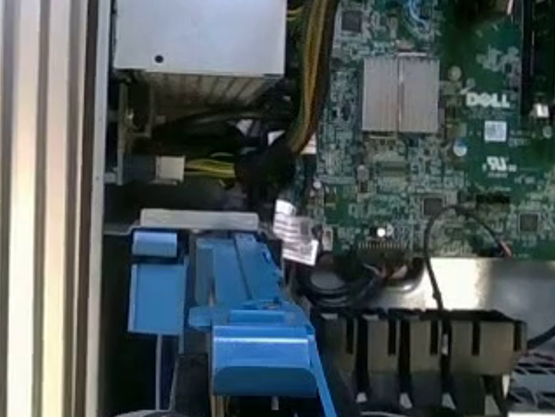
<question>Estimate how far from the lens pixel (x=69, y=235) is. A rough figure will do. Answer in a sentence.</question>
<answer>Pixel (x=69, y=235) sits 41 cm from the camera.</answer>
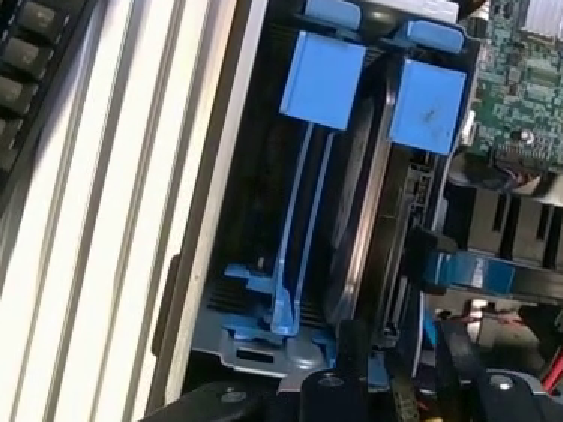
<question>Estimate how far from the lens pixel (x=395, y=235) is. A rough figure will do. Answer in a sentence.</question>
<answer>Pixel (x=395, y=235) sits 19 cm from the camera.</answer>
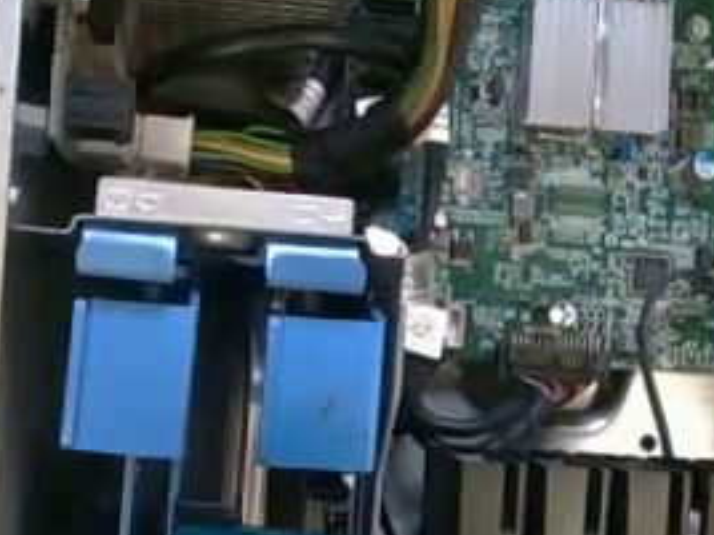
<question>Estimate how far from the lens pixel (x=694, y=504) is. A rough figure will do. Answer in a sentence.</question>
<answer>Pixel (x=694, y=504) sits 27 cm from the camera.</answer>
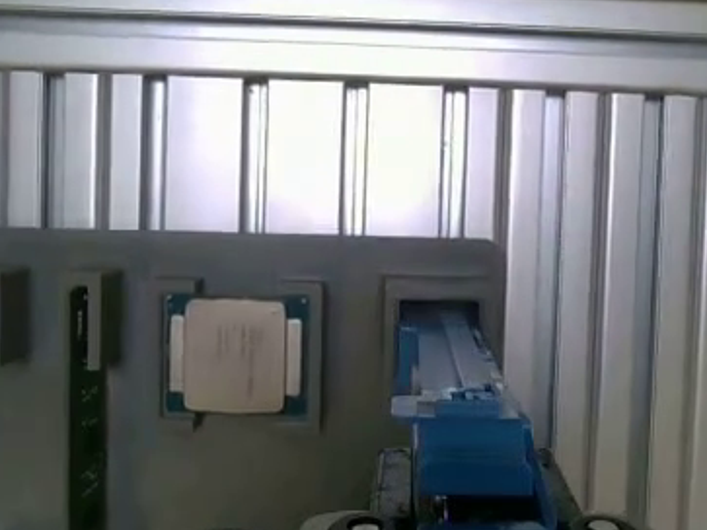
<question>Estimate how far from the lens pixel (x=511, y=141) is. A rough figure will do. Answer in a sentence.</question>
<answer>Pixel (x=511, y=141) sits 30 cm from the camera.</answer>
